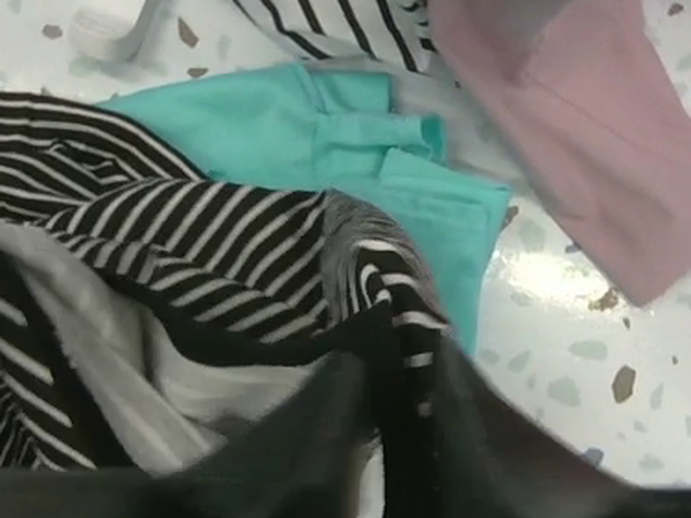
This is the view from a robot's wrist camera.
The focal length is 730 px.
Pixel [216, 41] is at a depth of 0.402 metres.
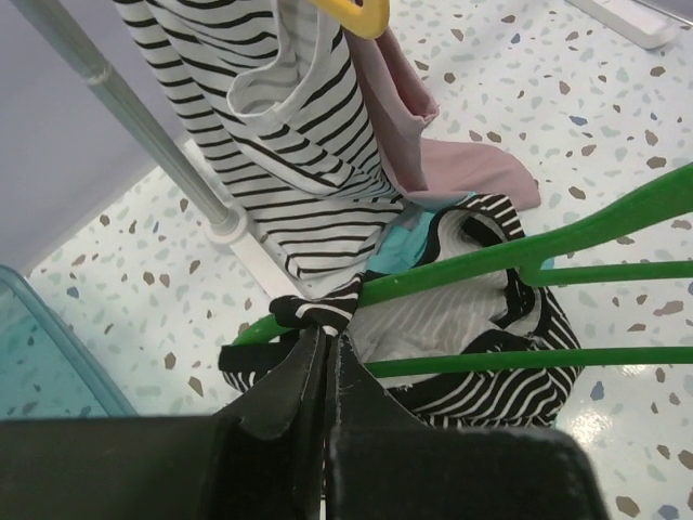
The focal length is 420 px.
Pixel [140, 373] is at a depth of 0.480 metres.
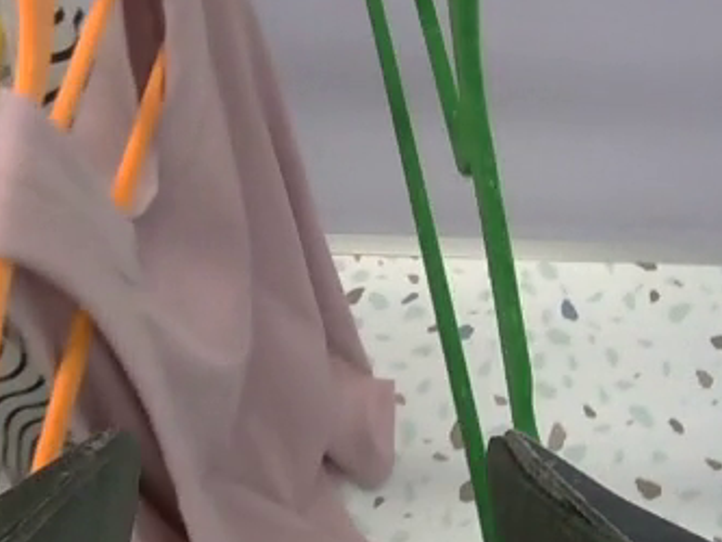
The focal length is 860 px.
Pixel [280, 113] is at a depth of 0.444 metres.
